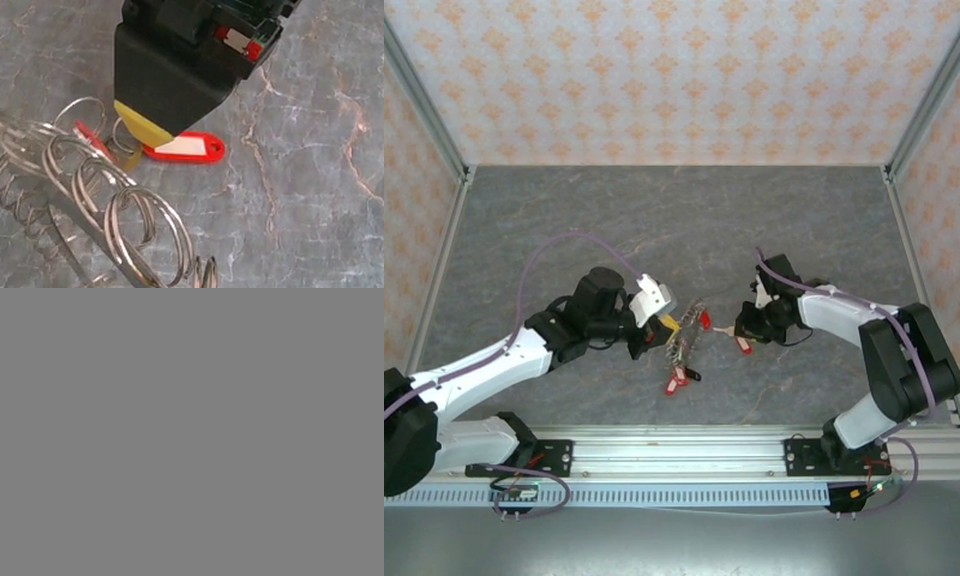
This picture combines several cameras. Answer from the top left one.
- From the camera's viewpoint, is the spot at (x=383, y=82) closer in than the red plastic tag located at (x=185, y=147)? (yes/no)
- No
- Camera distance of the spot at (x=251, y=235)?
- 27.4 centimeters
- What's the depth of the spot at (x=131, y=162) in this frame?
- 28.3 centimeters
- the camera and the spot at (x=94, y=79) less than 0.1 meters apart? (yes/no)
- No
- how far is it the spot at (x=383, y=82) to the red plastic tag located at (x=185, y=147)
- 16.4 centimeters
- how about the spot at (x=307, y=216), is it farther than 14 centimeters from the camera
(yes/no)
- Yes
